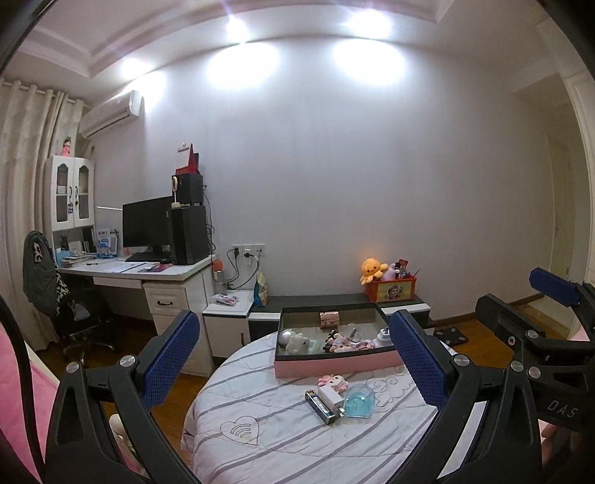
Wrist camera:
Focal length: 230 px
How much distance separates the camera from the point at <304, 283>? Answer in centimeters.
Somewhere near 159.6 cm.
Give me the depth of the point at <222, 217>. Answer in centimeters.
Depth: 155.2 cm.
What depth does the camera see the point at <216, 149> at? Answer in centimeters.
149.3 cm, roughly.
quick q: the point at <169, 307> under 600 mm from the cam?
No.
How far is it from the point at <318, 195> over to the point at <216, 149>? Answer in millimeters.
About 806 mm apart.
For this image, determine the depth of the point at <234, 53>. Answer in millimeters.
Its depth is about 1382 mm.
